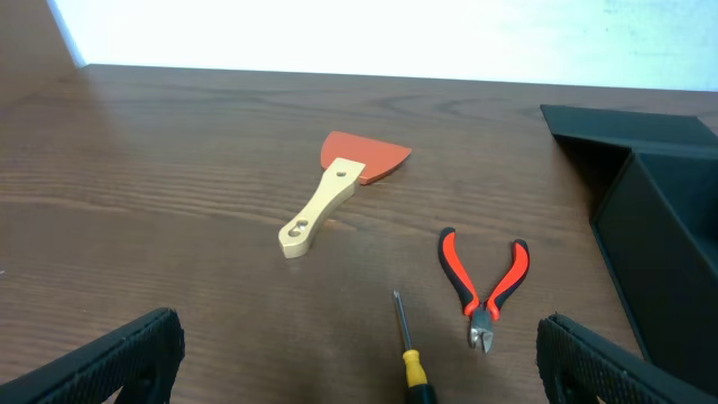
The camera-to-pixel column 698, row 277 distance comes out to 8.0in.
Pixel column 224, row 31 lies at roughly 23.0in from the camera.
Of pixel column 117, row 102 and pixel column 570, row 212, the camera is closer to pixel column 570, row 212.
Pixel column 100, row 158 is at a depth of 16.4in.
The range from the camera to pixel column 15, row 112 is 19.7in.
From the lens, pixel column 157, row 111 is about 19.9in away.
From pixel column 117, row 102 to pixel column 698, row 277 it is 26.0in.
